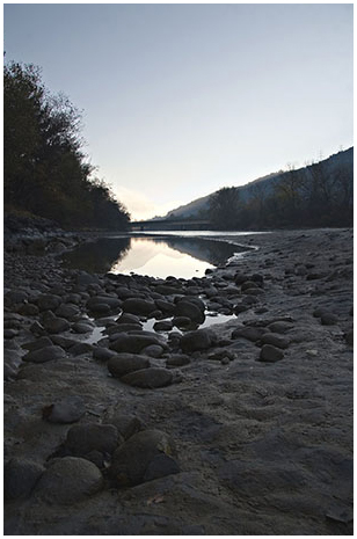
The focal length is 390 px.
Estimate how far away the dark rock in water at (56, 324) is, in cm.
523.4
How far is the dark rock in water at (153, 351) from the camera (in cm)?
418.4
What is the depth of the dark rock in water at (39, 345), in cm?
427.7
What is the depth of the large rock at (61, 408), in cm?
271.3
